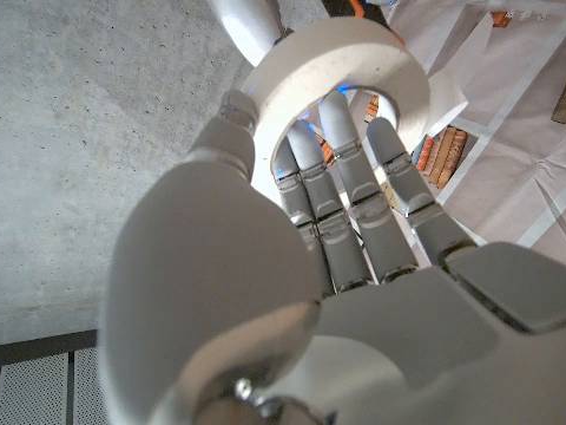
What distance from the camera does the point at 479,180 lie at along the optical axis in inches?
17.48

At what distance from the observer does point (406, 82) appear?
0.133 metres

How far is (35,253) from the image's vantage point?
0.960 meters

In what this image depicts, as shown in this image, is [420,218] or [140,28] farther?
[140,28]

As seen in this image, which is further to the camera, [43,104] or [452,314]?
[43,104]

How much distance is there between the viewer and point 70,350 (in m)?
1.177

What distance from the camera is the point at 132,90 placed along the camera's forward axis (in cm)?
80.5

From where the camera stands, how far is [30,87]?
71.8 centimetres

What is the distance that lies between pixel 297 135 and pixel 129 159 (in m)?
0.922

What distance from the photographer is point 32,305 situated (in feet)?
3.495

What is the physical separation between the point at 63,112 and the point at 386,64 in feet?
3.041

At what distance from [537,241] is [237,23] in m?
0.485

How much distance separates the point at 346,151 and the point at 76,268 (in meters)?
1.252

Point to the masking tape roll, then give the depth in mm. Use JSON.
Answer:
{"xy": [334, 72], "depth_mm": 119}

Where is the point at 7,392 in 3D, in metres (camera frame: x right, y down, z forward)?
(-0.989, 0.602, 1.015)

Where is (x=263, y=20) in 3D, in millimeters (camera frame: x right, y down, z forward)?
(-14, -136, 211)

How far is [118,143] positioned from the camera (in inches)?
34.13
